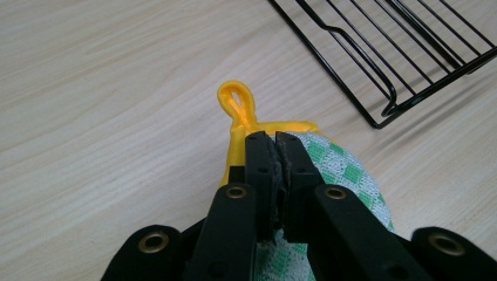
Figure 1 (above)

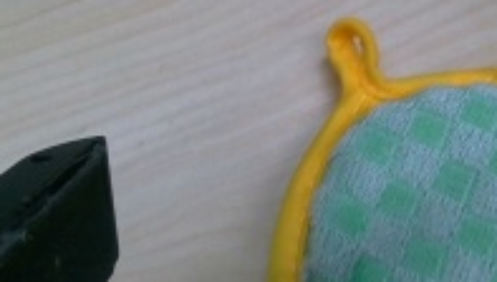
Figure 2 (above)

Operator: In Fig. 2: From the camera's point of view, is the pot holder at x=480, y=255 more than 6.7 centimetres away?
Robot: yes
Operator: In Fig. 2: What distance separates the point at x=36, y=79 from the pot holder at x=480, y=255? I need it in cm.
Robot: 14.9 centimetres
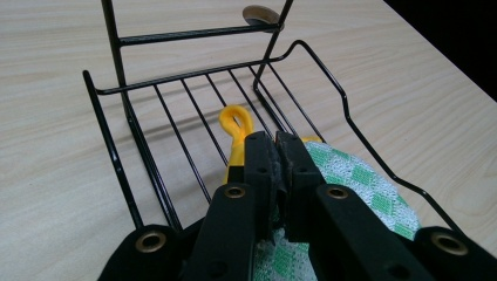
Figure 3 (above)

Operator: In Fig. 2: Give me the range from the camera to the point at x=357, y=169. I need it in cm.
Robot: 14.6 centimetres
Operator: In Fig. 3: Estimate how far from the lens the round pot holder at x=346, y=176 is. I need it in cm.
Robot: 11.6 centimetres
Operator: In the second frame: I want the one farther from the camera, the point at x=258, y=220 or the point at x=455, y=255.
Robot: the point at x=258, y=220
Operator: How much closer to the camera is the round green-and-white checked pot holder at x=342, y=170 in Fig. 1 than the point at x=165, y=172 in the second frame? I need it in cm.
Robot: 5.9 centimetres
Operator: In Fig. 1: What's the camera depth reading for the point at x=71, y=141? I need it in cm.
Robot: 19.1 centimetres
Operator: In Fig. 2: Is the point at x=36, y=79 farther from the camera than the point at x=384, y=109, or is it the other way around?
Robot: the point at x=36, y=79
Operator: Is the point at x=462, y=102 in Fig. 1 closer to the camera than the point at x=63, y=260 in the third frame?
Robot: no
